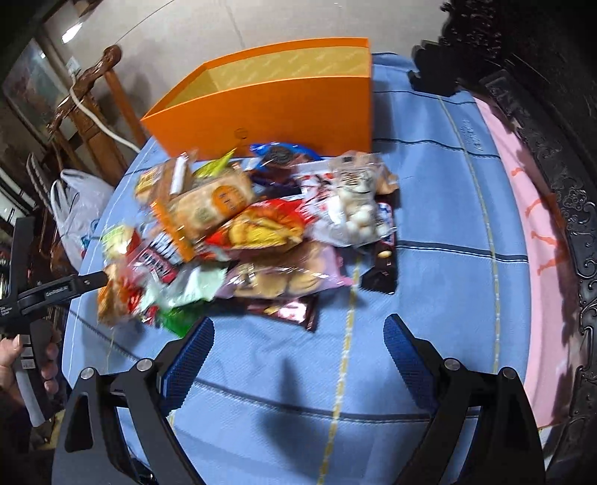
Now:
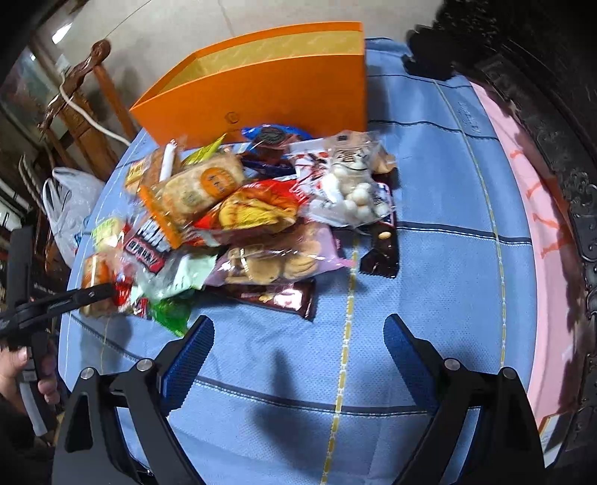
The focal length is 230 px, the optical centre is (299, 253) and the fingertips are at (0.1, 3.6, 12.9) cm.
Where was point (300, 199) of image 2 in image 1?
[306, 218]
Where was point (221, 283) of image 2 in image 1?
[230, 296]
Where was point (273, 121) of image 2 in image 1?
[281, 139]
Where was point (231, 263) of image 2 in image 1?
[240, 278]
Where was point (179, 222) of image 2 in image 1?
[191, 237]
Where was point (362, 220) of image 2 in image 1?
[363, 240]
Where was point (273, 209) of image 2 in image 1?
[281, 229]
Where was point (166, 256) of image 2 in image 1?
[178, 269]
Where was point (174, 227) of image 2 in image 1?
[187, 241]
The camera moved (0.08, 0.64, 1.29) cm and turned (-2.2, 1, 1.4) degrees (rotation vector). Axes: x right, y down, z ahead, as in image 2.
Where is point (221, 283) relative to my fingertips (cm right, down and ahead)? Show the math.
Match in image 1: (230, 296)
Lens distortion: small
With the camera's turn undone = (230, 296) rotated by (2.2, -1, -1.4) degrees = (227, 289)
Disparity in x = 227 - 221 = 6 px, too small to triangulate
Depth ≈ 16.9 cm
Right of the camera ≈ -6.0 cm
Down from the camera ≈ 2.3 cm
From the fingertips = (right, down, depth) - fingertips = (-6.0, 2.3, 16.9) - (0.1, 3.6, 12.9) = (-6.1, -1.3, 4.0) cm
Would closing now pinch that exact spot? no
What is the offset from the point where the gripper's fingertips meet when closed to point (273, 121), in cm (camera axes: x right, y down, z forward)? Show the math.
Match in image 1: (281, 139)
Lens distortion: too large to triangulate
Depth ≈ 24.8 cm
Right of the camera ≈ -3.2 cm
Down from the camera ≈ -16.2 cm
From the fingertips = (right, down, depth) - fingertips = (-3.2, -16.2, 24.8) - (0.1, 3.6, 12.9) = (-3.3, -19.8, 11.9) cm
Would closing now pinch that exact spot? no
